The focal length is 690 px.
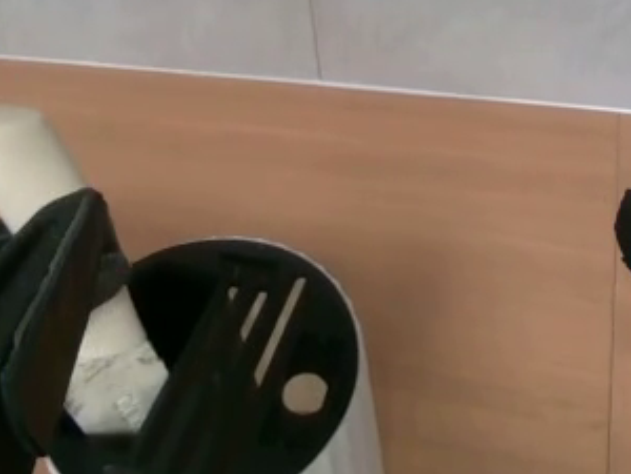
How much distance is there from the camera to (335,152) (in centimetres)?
67.0

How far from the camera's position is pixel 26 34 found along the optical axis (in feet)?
2.76

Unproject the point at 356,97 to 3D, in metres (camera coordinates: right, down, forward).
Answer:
(0.043, -0.146, 0.719)

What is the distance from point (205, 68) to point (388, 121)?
0.773 feet

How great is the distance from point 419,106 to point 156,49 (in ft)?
1.04

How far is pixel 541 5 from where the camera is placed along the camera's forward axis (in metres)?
0.61

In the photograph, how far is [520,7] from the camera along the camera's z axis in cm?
61.5

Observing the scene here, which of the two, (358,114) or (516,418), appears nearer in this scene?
(516,418)

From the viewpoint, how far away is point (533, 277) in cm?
55.8

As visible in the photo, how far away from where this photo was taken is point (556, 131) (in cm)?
63.9

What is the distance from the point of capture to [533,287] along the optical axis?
1.815 ft

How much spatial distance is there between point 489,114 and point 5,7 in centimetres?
58.5

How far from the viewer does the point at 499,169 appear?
616mm

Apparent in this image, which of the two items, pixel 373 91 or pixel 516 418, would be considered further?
pixel 373 91

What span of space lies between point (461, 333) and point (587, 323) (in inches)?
3.77

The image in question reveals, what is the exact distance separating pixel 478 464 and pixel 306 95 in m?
0.42

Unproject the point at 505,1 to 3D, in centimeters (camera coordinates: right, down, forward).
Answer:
(17.1, -21.2, 61.5)

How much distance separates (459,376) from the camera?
20.24 inches

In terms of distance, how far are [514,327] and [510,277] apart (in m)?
0.05

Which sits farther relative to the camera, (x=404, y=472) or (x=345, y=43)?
(x=345, y=43)

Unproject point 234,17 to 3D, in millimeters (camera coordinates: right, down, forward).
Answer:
(-86, -232, 725)
